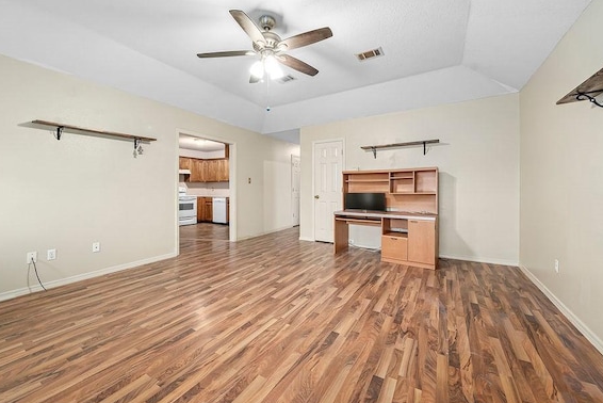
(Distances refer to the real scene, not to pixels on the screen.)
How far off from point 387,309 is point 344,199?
8.96ft

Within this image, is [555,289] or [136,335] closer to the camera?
[136,335]

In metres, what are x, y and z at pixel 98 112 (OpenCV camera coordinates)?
(-2.77, -1.22, 3.40)

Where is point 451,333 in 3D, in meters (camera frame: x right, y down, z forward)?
(1.24, 1.09, 2.07)

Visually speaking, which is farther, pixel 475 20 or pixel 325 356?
pixel 475 20

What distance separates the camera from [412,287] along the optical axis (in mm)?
3049

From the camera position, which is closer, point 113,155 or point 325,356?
point 325,356

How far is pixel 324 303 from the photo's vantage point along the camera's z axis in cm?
263

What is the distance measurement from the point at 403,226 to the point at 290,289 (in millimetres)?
2571

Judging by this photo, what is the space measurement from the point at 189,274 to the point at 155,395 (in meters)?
2.20

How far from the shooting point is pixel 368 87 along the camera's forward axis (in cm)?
440

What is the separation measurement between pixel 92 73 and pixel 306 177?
3985 millimetres

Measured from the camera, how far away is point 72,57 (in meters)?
2.96

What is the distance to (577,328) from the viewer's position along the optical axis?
6.90 ft

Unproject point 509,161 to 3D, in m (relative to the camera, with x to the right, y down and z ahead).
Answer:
(3.21, -0.61, 3.83)

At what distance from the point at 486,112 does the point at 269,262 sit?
4240 mm

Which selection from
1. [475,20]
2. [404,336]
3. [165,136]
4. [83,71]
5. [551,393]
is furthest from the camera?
[165,136]

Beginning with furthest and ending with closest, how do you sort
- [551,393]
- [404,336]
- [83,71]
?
1. [83,71]
2. [404,336]
3. [551,393]

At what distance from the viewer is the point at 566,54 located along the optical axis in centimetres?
234

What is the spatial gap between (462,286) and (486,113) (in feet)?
9.12

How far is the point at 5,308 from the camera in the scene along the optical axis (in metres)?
2.51

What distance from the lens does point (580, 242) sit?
2150 mm

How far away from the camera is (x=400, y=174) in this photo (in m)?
4.56
